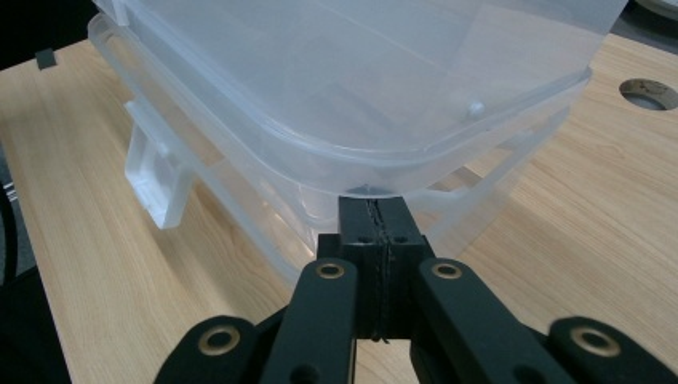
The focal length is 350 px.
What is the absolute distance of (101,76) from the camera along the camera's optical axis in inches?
16.38

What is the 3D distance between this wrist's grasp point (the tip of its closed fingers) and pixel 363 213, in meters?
0.014

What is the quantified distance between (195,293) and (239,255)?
0.038 m

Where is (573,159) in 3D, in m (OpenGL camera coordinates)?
(0.198, 0.027, -0.290)

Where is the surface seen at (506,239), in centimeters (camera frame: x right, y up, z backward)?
(12.1, -3.4, -24.9)

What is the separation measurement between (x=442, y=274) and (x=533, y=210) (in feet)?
0.748

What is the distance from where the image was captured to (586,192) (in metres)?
0.269

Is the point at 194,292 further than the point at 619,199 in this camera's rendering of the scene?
No

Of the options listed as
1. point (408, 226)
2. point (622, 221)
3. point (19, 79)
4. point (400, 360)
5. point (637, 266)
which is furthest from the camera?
point (19, 79)

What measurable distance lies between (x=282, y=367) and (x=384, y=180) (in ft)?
0.232

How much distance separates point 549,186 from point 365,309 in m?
0.253

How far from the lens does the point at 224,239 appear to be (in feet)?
0.867

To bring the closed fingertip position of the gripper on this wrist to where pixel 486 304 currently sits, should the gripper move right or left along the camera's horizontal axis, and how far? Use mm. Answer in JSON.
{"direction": "right", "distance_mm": 18}

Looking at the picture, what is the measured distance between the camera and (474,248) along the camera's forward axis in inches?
9.69

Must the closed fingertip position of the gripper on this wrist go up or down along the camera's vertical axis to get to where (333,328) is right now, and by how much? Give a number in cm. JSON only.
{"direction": "down", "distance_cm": 1.6}

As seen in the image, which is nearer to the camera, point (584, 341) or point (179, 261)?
point (584, 341)

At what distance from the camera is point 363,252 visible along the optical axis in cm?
8.3

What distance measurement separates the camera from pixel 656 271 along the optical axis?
0.228 m

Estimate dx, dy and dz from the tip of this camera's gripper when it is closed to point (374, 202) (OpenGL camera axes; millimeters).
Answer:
(3, 3, -1)

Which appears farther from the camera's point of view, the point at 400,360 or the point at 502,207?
the point at 502,207

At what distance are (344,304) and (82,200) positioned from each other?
0.323m

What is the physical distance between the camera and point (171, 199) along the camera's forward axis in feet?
0.717

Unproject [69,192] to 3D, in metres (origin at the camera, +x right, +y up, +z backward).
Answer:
(-0.237, -0.001, -0.304)

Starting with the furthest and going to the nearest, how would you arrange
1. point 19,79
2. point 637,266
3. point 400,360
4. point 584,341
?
point 19,79 > point 637,266 > point 400,360 > point 584,341

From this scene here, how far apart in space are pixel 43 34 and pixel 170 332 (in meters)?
0.578

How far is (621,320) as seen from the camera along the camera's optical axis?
0.691 feet

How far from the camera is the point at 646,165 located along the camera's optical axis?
0.281m
